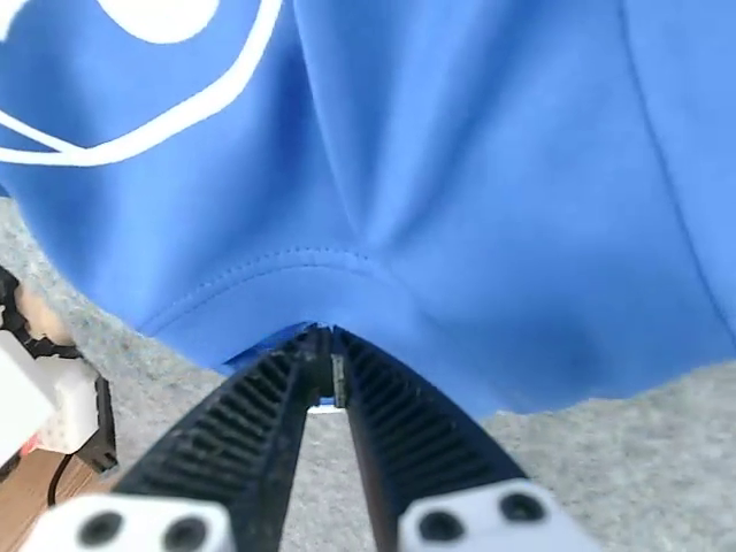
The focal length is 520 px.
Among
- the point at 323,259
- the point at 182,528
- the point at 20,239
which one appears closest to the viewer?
the point at 182,528

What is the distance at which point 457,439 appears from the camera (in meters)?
0.093

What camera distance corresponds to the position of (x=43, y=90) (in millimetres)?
139

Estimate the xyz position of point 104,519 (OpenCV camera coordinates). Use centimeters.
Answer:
(-3.7, 3.6, 7.5)

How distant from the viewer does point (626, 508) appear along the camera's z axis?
16.6 cm

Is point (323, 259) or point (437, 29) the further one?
point (323, 259)

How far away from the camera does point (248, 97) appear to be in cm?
12.4

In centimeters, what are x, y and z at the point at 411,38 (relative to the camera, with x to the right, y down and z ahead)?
(1.0, -4.7, 10.7)

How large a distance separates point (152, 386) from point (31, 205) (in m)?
0.095

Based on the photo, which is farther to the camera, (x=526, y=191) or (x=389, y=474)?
(x=526, y=191)

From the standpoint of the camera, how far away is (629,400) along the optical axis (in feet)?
0.471

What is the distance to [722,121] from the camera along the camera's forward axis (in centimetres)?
9.8

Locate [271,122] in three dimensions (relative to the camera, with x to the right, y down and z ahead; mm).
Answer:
(-21, -35, 125)

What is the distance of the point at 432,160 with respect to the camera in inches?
4.57

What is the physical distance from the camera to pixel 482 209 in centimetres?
12.0

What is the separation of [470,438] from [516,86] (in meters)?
0.070

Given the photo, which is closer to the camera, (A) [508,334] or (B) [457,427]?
(B) [457,427]

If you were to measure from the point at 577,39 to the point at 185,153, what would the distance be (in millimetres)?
94

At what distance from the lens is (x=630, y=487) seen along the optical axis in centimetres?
16.0

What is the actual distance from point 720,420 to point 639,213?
0.224 ft

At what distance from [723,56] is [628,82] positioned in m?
0.016

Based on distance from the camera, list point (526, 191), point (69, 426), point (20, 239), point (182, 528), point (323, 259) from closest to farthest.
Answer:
point (182, 528), point (526, 191), point (323, 259), point (20, 239), point (69, 426)
